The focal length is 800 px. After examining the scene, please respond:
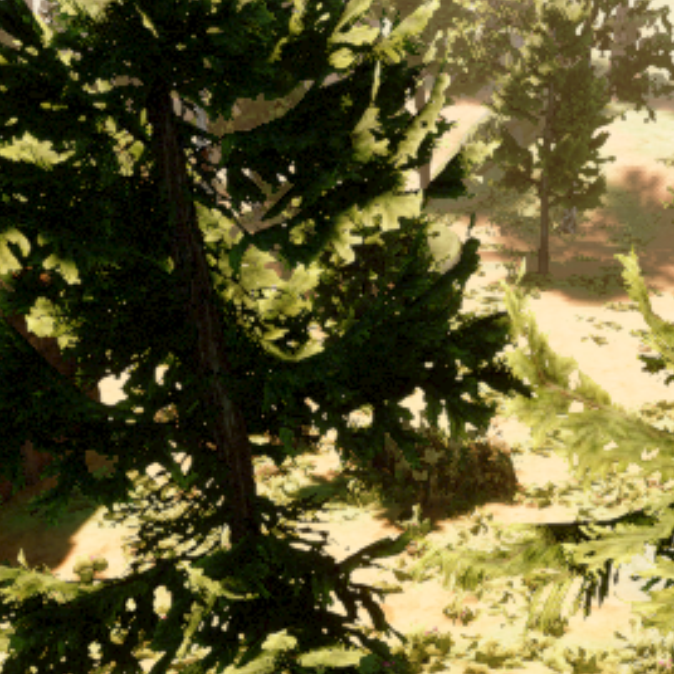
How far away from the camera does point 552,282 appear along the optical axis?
86.8 ft

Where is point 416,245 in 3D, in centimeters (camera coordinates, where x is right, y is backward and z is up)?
(65, -619, 67)

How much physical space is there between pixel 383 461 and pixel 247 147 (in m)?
9.48

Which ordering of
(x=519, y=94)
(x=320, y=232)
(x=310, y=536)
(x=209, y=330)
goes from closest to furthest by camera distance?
(x=320, y=232), (x=209, y=330), (x=310, y=536), (x=519, y=94)

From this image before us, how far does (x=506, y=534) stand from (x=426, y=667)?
4679 millimetres

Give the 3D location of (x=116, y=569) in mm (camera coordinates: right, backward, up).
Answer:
(-2911, -11542, -3263)

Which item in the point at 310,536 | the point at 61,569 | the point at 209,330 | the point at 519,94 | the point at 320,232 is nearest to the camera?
the point at 320,232

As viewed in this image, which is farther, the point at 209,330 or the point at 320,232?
the point at 209,330

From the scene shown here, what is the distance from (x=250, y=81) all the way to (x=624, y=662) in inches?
283

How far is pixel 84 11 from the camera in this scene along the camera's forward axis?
410 centimetres

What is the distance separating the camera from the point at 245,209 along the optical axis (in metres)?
38.1

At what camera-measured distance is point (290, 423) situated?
601 centimetres

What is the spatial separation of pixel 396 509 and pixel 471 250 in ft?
26.8

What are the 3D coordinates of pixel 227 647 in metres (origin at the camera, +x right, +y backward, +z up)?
(-0.62, -4.85, -1.88)

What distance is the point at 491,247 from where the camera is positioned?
3085cm

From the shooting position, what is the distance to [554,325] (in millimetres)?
22065

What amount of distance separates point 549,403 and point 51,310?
4.29m

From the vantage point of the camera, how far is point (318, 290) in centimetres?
1434

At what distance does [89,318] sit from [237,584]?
231 cm

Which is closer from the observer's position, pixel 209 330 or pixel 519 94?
pixel 209 330

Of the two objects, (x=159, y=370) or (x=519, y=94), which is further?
(x=519, y=94)

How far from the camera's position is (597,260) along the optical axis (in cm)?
2897

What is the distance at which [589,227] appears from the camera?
110 ft
